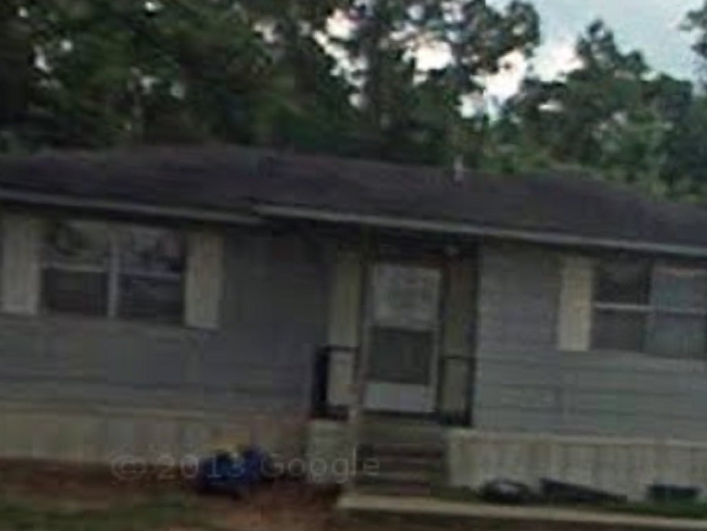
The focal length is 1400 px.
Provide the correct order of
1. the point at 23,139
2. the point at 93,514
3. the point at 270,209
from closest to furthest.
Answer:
the point at 93,514 < the point at 270,209 < the point at 23,139

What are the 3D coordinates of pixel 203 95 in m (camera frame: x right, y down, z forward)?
(-2.88, -3.26, 27.15)

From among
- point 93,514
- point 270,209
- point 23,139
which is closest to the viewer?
point 93,514

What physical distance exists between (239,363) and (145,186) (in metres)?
2.06

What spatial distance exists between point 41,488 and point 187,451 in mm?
2244

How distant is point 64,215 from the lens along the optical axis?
1414 cm

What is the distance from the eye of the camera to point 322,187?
15293mm

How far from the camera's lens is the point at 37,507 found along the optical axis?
1130 centimetres

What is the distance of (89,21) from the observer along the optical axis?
2683cm

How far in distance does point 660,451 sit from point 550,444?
117 centimetres

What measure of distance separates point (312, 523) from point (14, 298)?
4.31 m

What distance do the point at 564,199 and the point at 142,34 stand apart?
13330 millimetres

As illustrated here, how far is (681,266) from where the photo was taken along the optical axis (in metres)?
14.2

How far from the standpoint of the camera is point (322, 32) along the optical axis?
2937 centimetres

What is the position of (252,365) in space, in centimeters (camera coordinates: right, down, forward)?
(-105, 104, 1451)

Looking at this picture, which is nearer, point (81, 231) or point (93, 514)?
point (93, 514)

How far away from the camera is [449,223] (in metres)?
13.5

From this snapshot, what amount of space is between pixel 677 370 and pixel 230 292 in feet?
15.2

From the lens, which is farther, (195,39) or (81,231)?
(195,39)

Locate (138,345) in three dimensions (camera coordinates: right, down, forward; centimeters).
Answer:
(-219, 81, 1429)

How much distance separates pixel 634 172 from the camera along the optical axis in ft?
102

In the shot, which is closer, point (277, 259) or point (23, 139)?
point (277, 259)

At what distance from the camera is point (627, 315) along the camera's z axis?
1416 centimetres
